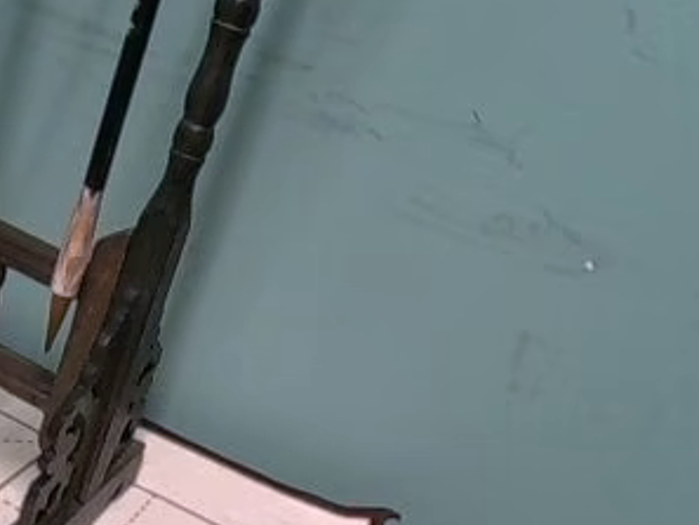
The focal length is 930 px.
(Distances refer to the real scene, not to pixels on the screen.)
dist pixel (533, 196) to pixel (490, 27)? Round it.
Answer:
About 3 in
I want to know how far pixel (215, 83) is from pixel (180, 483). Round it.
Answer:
About 8 in
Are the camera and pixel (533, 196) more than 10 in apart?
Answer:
Yes
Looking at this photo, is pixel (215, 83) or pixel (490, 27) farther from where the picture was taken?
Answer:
Pixel (490, 27)
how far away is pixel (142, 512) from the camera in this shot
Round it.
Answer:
About 15 in
